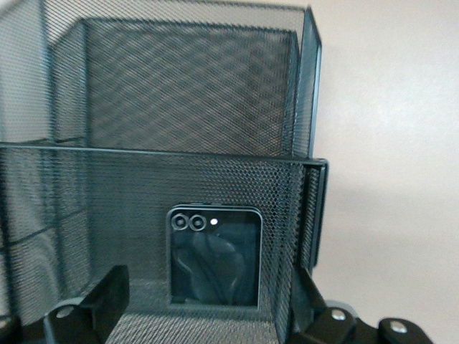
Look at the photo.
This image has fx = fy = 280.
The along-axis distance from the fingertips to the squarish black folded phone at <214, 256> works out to 5 centimeters.
